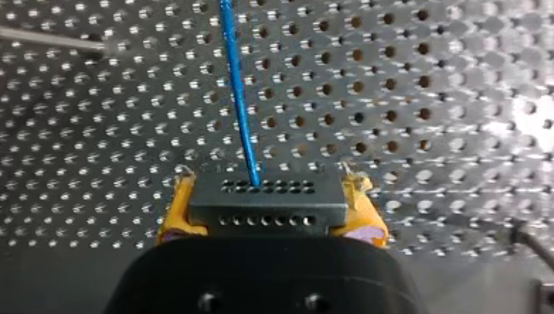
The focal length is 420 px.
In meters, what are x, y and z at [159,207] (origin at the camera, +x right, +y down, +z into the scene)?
(-0.090, 0.038, 0.321)

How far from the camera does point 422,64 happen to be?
0.267 m

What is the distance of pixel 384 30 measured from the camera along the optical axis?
0.881 feet

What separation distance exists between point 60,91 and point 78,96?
0.016 meters

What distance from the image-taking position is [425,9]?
262 millimetres

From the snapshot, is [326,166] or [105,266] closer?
[326,166]

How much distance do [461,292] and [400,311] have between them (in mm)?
245

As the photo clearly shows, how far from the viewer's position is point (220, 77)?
0.294 metres

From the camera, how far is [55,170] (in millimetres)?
333

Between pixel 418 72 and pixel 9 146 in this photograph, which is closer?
pixel 418 72

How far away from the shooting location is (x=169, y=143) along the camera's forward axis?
31.0 centimetres

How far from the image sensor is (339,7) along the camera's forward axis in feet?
0.897

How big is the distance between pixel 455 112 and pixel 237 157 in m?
0.146

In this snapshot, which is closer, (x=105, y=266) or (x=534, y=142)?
(x=534, y=142)

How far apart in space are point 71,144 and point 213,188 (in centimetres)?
25.0

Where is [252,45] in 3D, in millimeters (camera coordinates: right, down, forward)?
(-16, -75, 286)

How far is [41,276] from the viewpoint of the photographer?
354 mm
